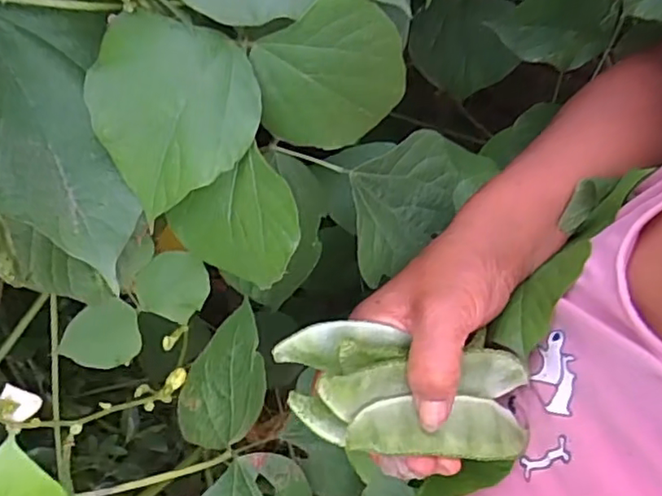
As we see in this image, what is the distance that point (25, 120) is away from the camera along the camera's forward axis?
0.205 meters

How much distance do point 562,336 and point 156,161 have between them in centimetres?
23.2

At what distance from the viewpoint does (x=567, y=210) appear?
35.3cm

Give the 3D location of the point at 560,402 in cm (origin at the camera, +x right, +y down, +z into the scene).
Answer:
(11.8, 8.0, 31.1)

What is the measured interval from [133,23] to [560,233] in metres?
0.263

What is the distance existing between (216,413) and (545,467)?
17.5 cm

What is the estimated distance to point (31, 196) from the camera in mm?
194

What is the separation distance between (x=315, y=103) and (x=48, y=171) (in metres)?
0.094

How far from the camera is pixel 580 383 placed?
0.982 ft

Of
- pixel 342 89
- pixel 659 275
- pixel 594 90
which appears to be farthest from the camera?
pixel 594 90

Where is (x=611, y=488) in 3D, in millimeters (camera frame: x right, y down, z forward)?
(119, 102, 256)

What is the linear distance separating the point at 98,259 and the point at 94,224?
0.53 inches

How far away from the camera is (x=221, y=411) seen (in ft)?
1.104

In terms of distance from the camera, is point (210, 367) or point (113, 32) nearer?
point (113, 32)

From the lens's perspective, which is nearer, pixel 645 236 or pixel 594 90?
pixel 645 236

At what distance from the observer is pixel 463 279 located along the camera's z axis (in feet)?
0.992

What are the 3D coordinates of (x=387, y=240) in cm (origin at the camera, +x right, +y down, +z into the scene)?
(3.3, -0.5, 35.2)

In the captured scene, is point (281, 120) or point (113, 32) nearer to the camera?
point (113, 32)

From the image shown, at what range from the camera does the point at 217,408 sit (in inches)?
13.17

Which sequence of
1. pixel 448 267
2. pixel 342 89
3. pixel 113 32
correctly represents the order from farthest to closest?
pixel 448 267 → pixel 342 89 → pixel 113 32

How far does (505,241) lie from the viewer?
334 mm

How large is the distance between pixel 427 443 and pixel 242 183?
164mm

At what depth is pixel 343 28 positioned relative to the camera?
0.198 m
